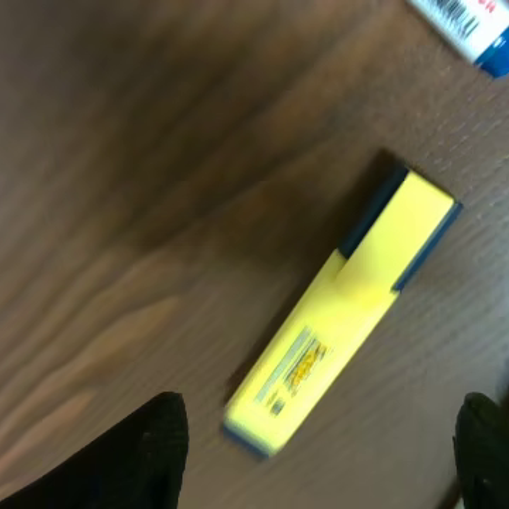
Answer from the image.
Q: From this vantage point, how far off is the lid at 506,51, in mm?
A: 120 mm
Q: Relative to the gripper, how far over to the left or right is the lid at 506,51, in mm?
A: right 50 mm
